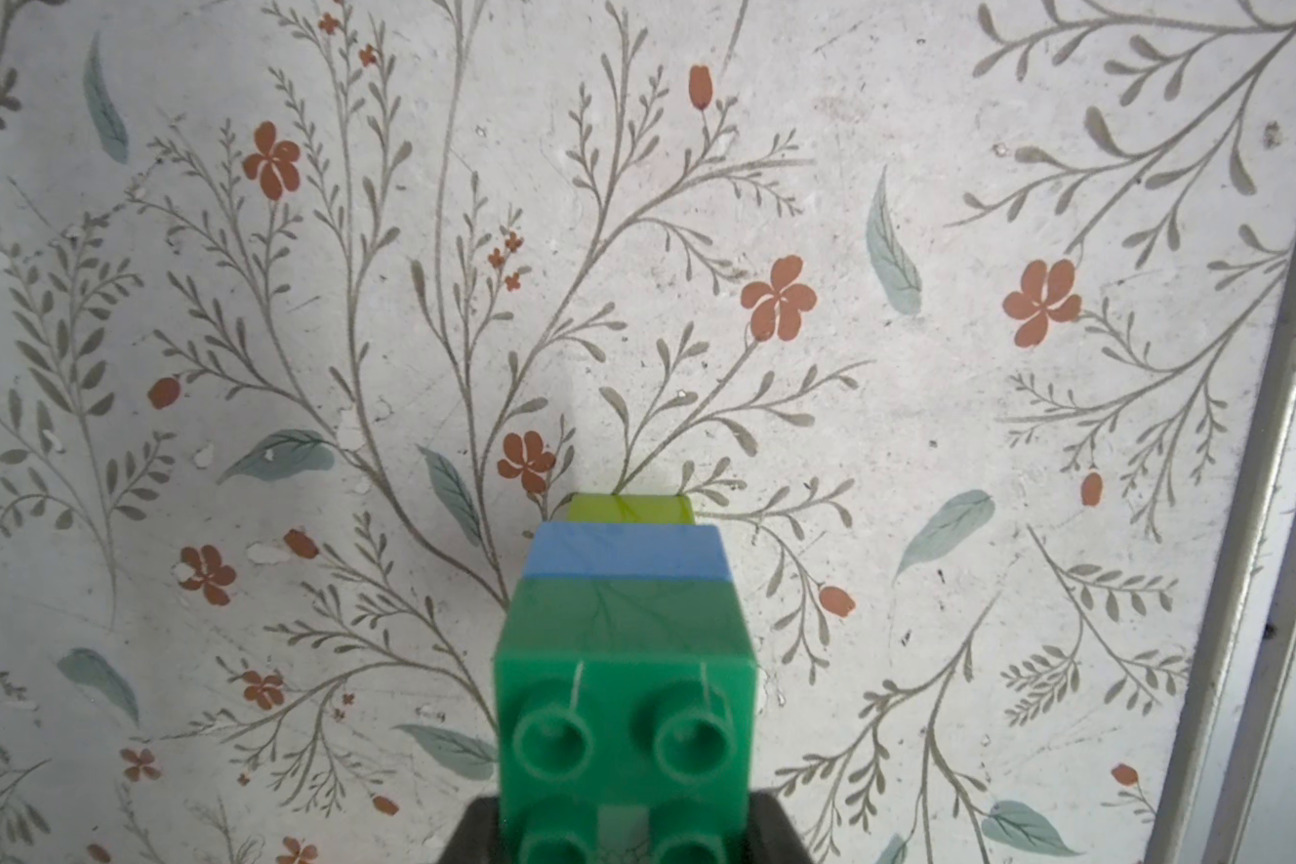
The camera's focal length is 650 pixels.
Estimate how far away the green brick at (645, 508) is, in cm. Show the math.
True size ≈ 3.1 cm
Edges: (568, 507), (692, 510)
Size in the image = √((692 − 568)² + (510 − 507)²) = 124 px
Depth = focal length × true size / size in the image = 650 × 3.1 / 124 = 16.2 cm
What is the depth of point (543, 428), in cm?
16.3
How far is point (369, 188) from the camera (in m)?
0.15
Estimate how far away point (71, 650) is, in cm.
18.2
